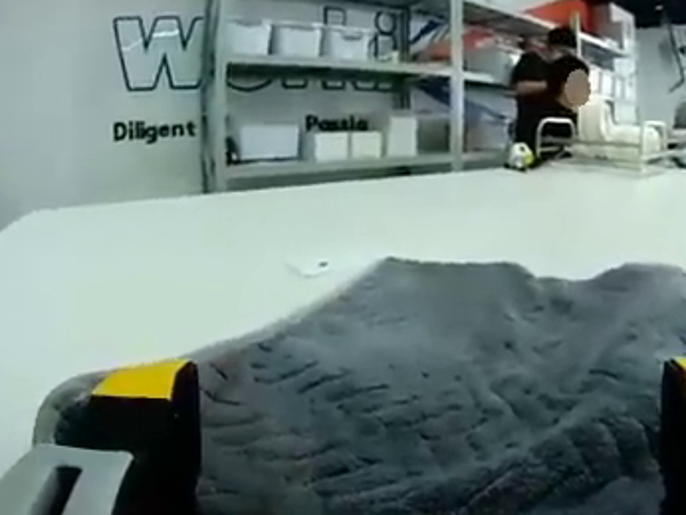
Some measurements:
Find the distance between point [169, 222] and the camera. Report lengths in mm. 671 mm.
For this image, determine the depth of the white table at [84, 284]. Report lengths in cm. 38.7 cm.
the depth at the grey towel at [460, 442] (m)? 0.169 m.
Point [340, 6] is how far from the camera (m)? 2.630 m.
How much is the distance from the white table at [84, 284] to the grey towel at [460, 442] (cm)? 39.4 cm.
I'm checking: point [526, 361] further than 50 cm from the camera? No.
